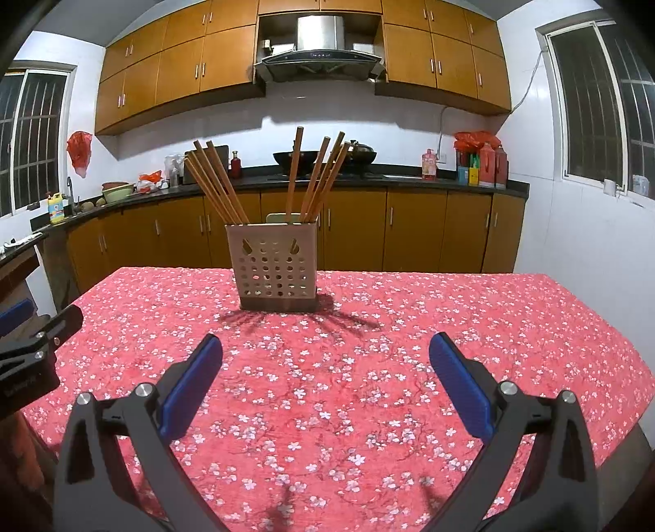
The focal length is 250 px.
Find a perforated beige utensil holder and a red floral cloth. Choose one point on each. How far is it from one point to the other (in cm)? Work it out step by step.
Perforated beige utensil holder: at (274, 257), depth: about 36.0 cm
Red floral cloth: at (326, 422), depth: about 21.0 cm
Gap in the image plane: about 18.0 cm
Depth gap = 36.0 - 21.0 = 15.0 cm
Total distance = sqrt(gap in the image plane^2 + depth gap^2) = sqrt(18.0^2 + 15.0^2) = 23.4 cm
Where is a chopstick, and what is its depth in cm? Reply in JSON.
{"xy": [294, 170], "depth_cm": 28.1}
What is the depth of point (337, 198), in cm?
144.9
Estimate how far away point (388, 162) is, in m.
1.884
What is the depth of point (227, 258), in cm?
157.4
